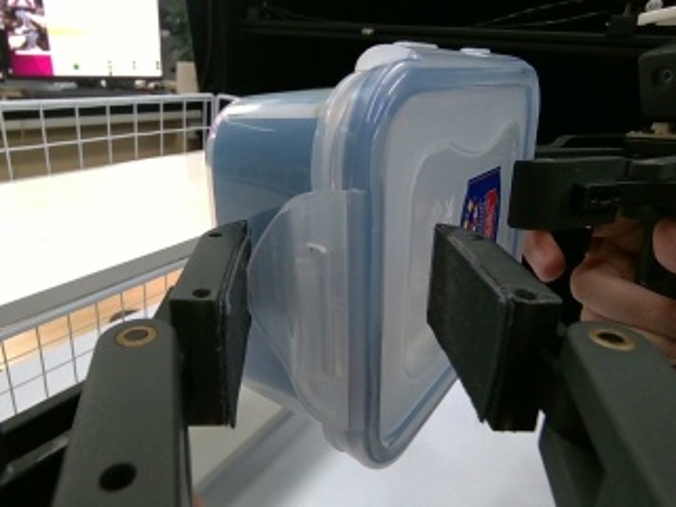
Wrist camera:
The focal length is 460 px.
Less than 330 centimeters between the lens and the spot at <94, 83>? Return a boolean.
true
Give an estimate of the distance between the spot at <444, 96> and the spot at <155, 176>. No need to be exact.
28 centimeters
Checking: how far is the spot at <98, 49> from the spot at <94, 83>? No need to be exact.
15 centimeters
